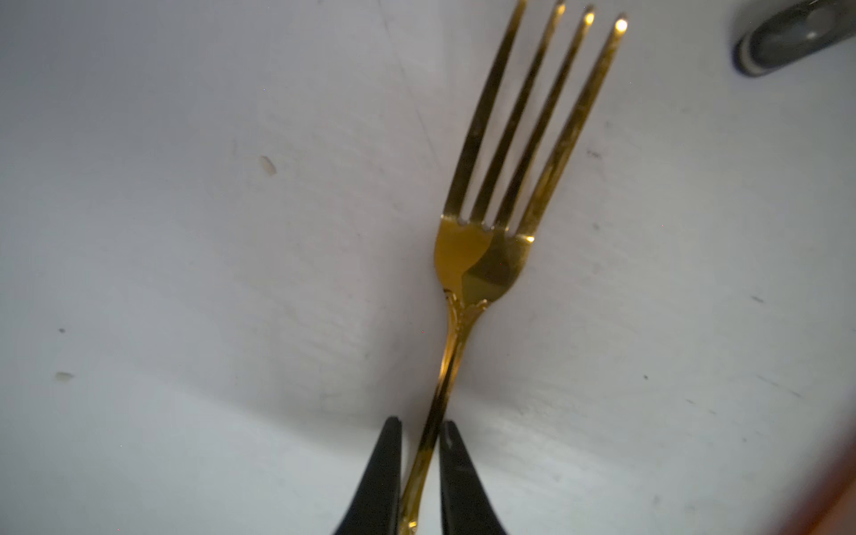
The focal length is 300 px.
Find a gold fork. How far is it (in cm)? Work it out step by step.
Pixel: (479, 259)
Edge pixels: (435, 243), (517, 277)
Size in the image = √((517 − 435)² + (277 − 243)²) = 89 px
Physical size ≈ 2.5 cm
Distance from the camera = focal length × physical size ÷ size in the image = 300 × 2.5 ÷ 89 = 8.4 cm
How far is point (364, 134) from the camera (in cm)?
8.4
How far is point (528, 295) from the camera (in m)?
0.090
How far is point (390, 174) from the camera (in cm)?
8.6
